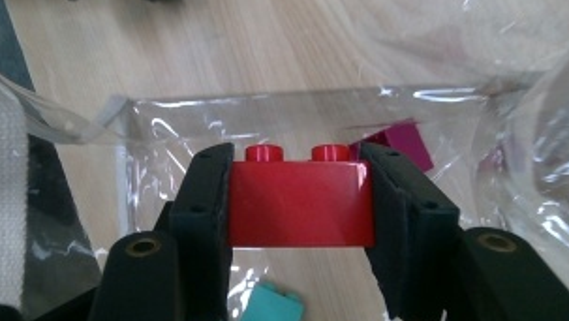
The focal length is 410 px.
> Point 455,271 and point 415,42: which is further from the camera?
point 415,42
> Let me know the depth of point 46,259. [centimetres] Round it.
27cm
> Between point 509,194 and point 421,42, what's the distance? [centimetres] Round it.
11cm
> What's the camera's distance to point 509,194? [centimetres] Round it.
25cm
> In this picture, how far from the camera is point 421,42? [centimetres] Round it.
26cm
